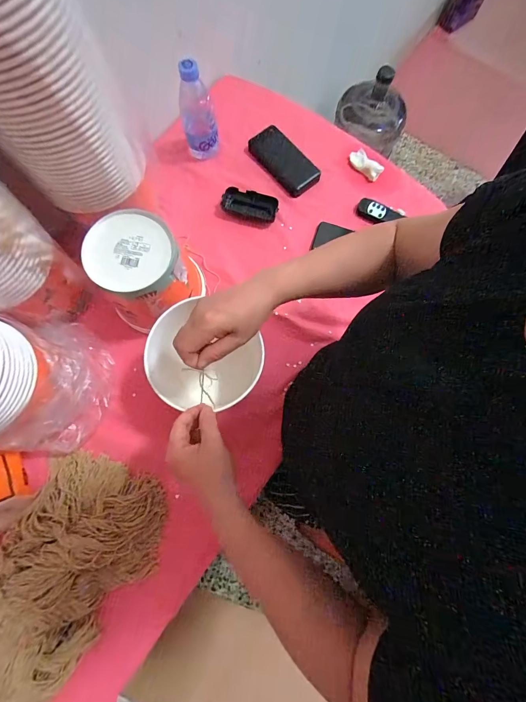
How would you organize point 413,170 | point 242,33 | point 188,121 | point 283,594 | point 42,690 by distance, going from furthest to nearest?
1. point 413,170
2. point 242,33
3. point 188,121
4. point 42,690
5. point 283,594

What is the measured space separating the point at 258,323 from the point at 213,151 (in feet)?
1.599

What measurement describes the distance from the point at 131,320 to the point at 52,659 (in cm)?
48.2

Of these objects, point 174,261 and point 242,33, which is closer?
point 174,261

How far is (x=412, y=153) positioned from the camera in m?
1.514

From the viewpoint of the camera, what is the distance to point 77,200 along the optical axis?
17.91 inches

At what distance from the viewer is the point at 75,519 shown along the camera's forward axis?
1.485ft

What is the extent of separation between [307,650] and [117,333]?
0.519 metres

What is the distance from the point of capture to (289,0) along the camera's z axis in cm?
67.6

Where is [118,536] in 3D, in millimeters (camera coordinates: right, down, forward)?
(-208, 266, 456)

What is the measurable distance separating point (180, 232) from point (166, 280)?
0.196 m

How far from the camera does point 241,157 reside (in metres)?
0.656

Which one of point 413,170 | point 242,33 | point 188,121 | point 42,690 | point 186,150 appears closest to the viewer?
point 42,690

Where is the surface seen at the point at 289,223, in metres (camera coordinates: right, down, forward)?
(0.053, -0.255, 0.627)

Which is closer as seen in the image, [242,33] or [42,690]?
[42,690]

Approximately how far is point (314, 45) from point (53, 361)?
1060mm

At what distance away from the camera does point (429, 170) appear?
1510 mm

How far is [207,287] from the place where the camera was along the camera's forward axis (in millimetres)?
597

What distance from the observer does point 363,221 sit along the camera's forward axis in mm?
631

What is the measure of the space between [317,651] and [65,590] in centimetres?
34.8

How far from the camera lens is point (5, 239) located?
1.242 ft

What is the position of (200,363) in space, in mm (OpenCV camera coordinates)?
(-70, 13, 351)

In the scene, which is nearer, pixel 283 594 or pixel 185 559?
pixel 283 594
